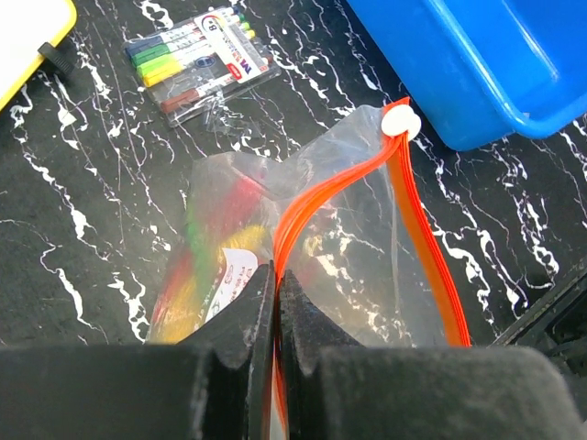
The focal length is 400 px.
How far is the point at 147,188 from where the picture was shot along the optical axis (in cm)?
39.1

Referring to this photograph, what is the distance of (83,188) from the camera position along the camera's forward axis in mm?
375

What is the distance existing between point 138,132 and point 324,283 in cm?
24.6

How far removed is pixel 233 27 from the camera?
449 mm

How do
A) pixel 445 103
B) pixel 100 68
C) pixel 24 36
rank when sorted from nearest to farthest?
pixel 24 36 → pixel 100 68 → pixel 445 103

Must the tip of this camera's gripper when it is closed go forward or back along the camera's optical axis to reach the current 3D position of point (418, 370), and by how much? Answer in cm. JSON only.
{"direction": "back", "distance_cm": 11.6}

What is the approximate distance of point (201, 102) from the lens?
16.50 inches

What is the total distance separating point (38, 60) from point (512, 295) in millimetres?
569

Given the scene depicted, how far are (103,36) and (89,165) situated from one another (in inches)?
5.84

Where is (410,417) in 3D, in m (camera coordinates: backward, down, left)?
(-0.030, 0.015, -0.009)

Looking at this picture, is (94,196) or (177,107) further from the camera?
(177,107)

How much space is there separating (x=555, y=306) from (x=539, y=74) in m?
0.328

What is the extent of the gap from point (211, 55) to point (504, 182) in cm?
39.6

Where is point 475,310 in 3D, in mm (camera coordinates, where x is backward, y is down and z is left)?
(-460, 104, -210)

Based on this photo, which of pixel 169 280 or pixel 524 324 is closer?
pixel 169 280

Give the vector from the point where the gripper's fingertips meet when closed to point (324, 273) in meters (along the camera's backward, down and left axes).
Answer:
(-0.266, 0.036, -0.038)

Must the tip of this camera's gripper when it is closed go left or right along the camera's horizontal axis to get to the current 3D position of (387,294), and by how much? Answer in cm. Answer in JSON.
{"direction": "right", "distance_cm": 10.6}

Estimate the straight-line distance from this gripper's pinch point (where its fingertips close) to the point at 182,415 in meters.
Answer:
0.118

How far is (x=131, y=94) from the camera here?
0.410 m

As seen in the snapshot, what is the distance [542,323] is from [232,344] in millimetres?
523

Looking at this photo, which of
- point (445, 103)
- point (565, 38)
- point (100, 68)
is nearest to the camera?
point (100, 68)

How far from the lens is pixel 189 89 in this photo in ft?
1.357

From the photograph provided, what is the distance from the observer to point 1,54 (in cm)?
34.6

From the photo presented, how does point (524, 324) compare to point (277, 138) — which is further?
point (524, 324)

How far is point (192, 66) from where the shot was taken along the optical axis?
1.387 feet

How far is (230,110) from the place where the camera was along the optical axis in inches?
17.21

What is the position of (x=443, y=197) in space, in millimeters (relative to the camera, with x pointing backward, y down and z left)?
(-486, -27, -181)
